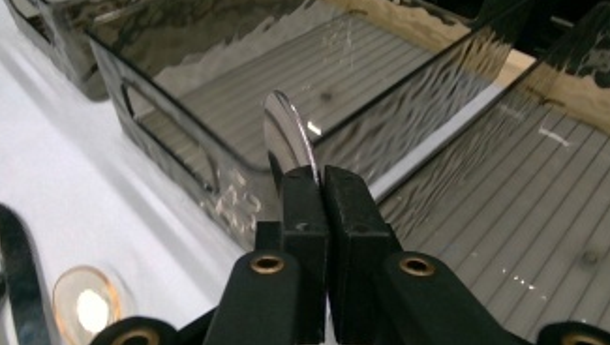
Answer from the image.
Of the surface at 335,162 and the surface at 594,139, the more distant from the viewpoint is the surface at 594,139.
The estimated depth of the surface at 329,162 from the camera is 187 mm.
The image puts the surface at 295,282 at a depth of 63 mm.
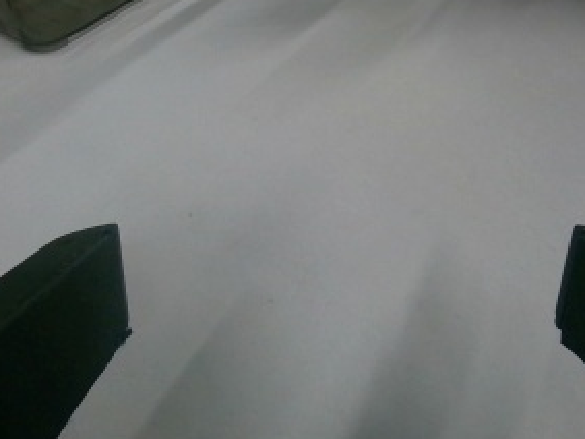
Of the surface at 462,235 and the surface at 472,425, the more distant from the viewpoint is the surface at 462,235.
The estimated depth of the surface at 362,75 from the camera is 202 mm.
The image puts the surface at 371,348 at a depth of 129 mm.
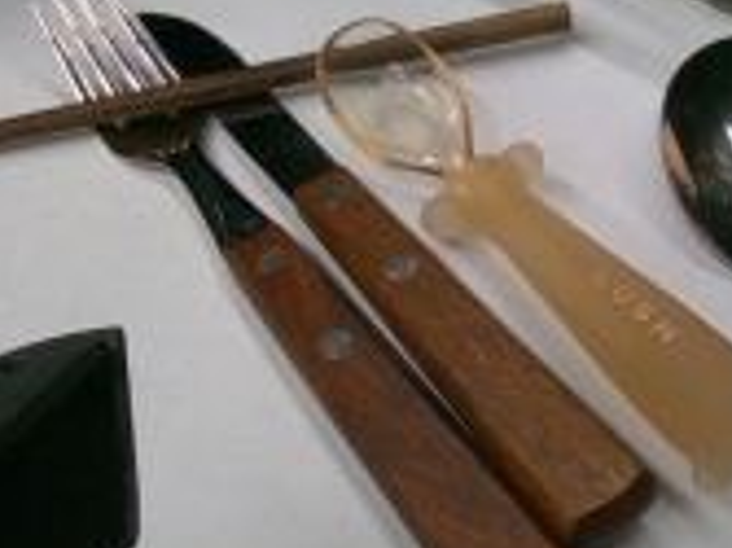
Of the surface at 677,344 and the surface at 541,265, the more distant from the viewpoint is the surface at 541,265.
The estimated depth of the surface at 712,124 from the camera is 173 mm.
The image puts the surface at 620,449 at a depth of 136 mm.
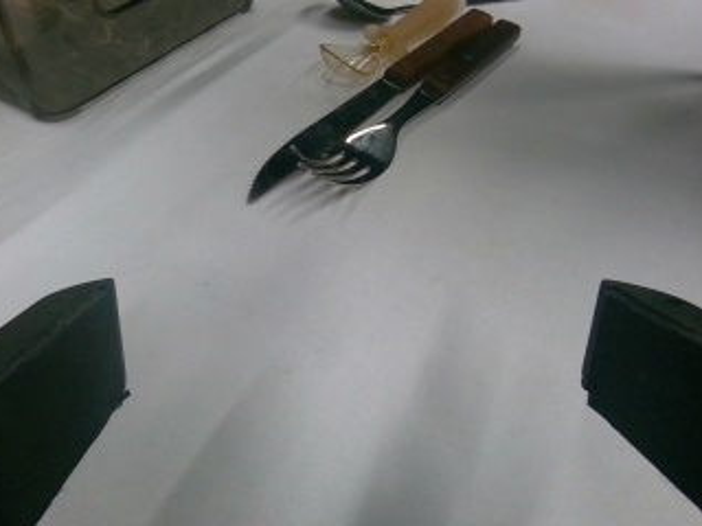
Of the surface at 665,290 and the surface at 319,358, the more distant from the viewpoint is the surface at 665,290.
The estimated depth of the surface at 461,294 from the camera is 166 mm.
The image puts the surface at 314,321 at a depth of 150 mm.
